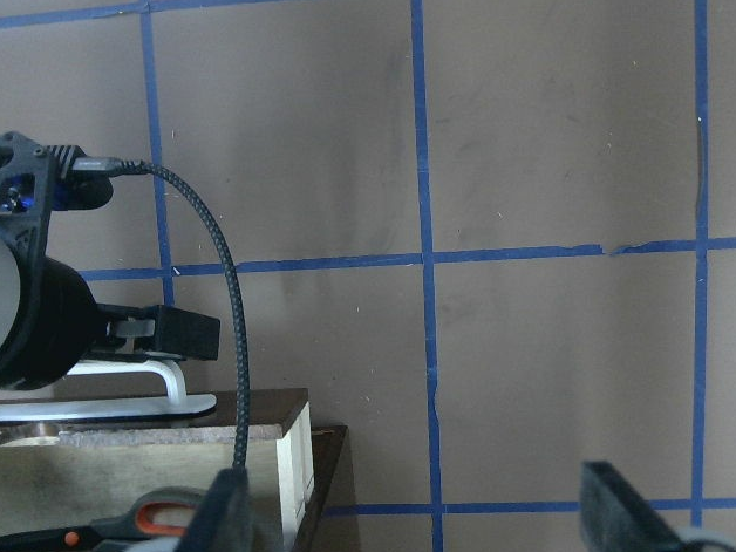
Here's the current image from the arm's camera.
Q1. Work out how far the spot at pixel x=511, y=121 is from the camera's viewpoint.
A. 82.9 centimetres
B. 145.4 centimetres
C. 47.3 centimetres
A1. C

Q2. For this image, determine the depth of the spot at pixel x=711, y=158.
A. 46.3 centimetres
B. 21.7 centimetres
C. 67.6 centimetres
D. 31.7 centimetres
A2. A

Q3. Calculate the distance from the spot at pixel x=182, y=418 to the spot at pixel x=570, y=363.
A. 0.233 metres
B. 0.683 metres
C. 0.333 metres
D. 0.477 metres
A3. C

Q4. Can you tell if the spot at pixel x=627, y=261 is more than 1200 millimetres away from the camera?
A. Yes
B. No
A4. B

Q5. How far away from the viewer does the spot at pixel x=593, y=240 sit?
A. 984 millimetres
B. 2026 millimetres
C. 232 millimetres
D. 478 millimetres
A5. D

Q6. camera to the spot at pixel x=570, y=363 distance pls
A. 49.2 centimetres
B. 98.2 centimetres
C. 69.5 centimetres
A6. A

